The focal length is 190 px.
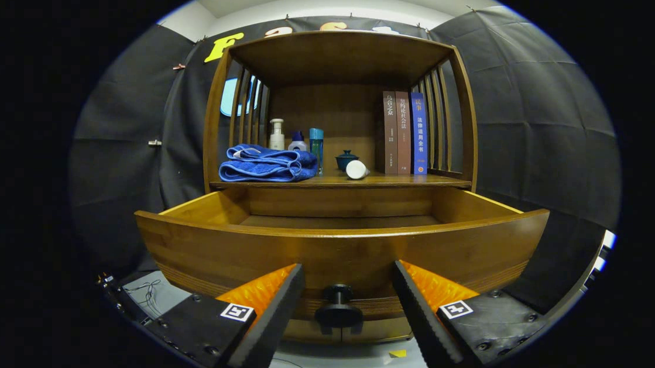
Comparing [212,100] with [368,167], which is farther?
[368,167]

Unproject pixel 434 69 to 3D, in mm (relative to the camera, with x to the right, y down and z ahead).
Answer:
(293, -385, 392)

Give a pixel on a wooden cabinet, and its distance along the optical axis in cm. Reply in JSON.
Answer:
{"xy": [343, 117], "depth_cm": 63.5}

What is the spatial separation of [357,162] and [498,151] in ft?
2.553

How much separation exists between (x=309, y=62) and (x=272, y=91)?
241mm

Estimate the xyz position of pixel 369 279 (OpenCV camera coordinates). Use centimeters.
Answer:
(3.3, 9.0, 13.6)

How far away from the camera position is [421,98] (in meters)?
0.444

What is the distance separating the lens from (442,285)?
85 millimetres

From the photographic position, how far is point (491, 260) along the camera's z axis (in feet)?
0.413

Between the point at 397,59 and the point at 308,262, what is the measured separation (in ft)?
1.856

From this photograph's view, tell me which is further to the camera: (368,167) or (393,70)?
(368,167)

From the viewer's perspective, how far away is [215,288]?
153 mm

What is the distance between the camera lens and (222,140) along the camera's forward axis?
94.8cm

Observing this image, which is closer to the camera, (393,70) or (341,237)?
(341,237)

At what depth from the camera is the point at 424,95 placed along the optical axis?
1.581 feet

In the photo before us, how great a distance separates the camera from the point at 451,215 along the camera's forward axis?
0.341m

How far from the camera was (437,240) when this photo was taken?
12.7 centimetres

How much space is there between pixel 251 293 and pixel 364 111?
675mm

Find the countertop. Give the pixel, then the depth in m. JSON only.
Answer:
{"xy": [377, 181], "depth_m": 0.340}
